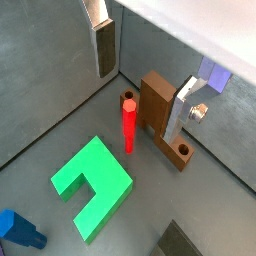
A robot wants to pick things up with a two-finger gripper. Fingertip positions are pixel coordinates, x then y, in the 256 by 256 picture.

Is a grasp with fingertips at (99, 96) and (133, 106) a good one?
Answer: No

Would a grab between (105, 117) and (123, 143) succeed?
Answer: No

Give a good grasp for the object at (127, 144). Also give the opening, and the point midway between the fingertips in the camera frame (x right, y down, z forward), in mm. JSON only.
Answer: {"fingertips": [[116, 121], [141, 122]], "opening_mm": 42, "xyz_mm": [7, -10, 271]}

